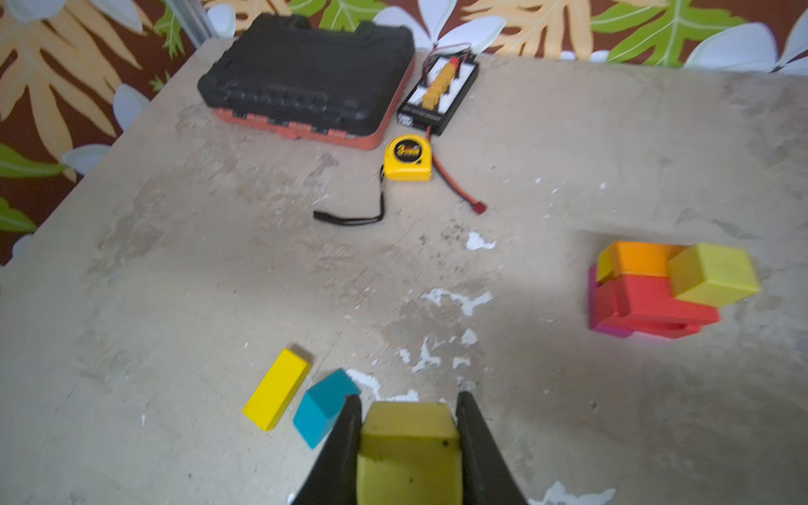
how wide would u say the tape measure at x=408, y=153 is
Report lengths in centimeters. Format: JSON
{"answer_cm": 5.6}
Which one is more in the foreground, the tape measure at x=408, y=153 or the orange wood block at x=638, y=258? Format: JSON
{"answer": "orange wood block"}
